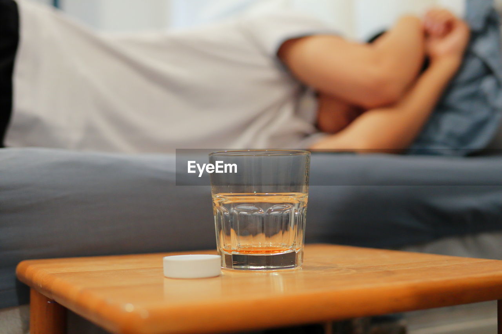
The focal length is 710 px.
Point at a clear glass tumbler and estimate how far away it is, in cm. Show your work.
Location: (260, 207)
Edge pixels: (259, 269), (260, 150)
Apparent span = sqrt((260 - 259)^2 + (269 - 150)^2) = 119 px
Physical span ≈ 9.4 cm
Depth = focal length * physical span / apparent span = 710 * 9.4 / 119 = 56.1 cm
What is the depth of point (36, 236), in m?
0.670
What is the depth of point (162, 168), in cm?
74.4
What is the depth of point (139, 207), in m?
0.717
